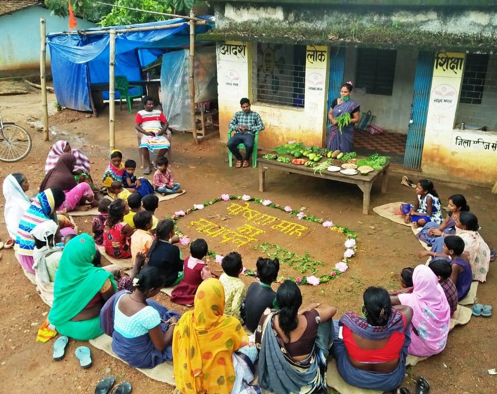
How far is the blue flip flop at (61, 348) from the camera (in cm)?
458.6
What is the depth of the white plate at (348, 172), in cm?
756.2
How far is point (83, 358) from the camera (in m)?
4.46
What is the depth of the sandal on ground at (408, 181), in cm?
866.4
